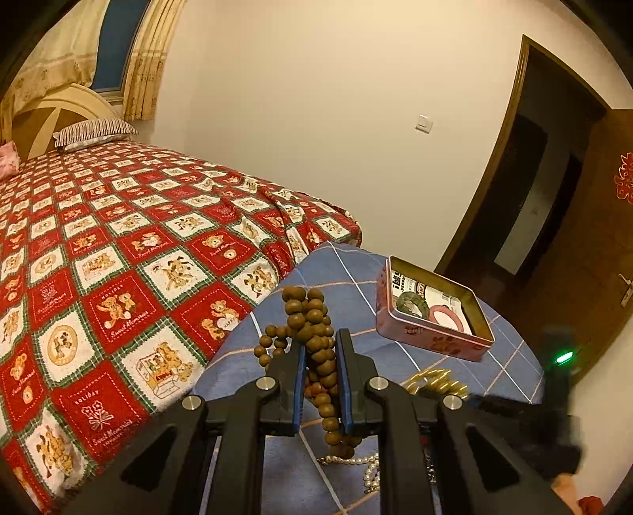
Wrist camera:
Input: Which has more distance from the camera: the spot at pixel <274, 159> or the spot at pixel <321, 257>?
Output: the spot at pixel <274, 159>
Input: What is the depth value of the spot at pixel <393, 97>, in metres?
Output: 1.107 meters
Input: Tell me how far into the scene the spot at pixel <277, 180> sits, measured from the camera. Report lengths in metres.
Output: 1.623 meters
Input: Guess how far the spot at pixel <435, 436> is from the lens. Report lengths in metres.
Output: 0.061 meters
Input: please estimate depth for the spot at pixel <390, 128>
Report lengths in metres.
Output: 1.205 meters
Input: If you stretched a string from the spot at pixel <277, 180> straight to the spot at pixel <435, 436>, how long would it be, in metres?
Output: 1.747 meters
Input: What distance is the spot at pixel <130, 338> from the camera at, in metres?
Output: 0.194 meters
